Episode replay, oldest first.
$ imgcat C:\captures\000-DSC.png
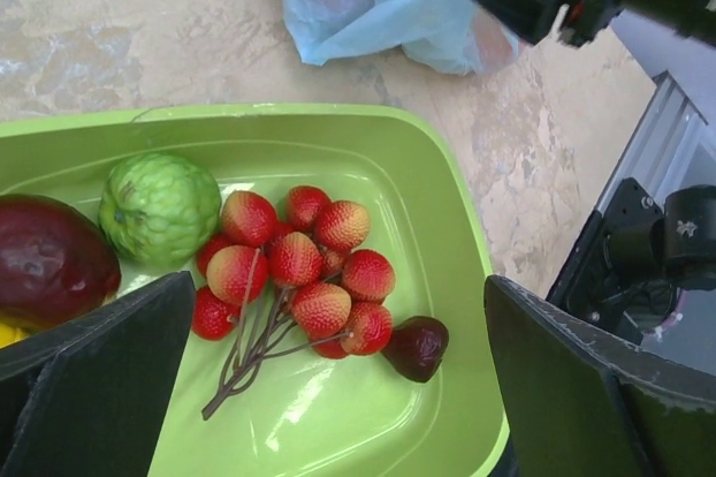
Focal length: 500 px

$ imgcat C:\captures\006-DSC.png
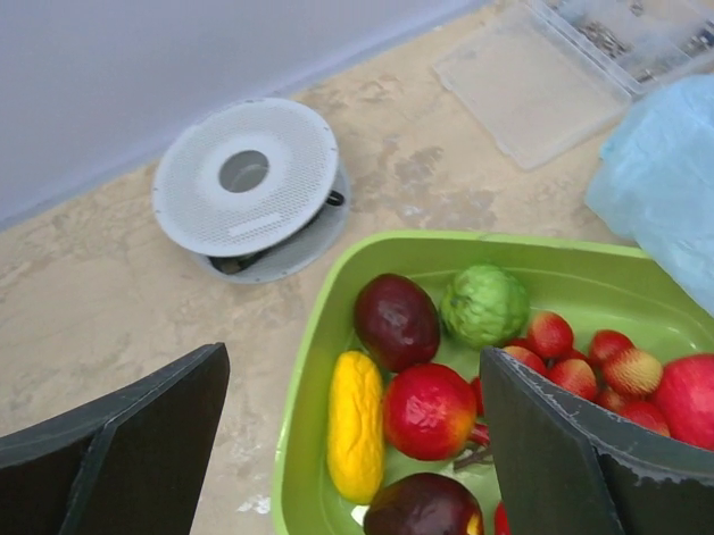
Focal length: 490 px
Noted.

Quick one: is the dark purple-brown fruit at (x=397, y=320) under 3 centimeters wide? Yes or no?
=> no
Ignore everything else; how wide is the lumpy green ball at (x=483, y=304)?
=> The span of the lumpy green ball at (x=483, y=304) from edge to edge is 7.4 centimeters.
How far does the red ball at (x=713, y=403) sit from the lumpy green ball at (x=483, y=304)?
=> The distance separating the lumpy green ball at (x=483, y=304) and the red ball at (x=713, y=403) is roughly 17.1 centimeters.
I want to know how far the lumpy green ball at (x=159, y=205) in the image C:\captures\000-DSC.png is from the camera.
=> Relative to the camera, the lumpy green ball at (x=159, y=205) in the image C:\captures\000-DSC.png sits at a depth of 29.0 centimeters.
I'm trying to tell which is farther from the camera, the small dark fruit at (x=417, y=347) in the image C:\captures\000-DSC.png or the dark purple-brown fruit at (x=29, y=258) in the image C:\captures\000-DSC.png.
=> Of the small dark fruit at (x=417, y=347) in the image C:\captures\000-DSC.png and the dark purple-brown fruit at (x=29, y=258) in the image C:\captures\000-DSC.png, the one farther from the camera is the small dark fruit.
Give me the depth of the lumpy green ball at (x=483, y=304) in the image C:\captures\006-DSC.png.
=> The lumpy green ball at (x=483, y=304) in the image C:\captures\006-DSC.png has a depth from the camera of 39.1 centimeters.
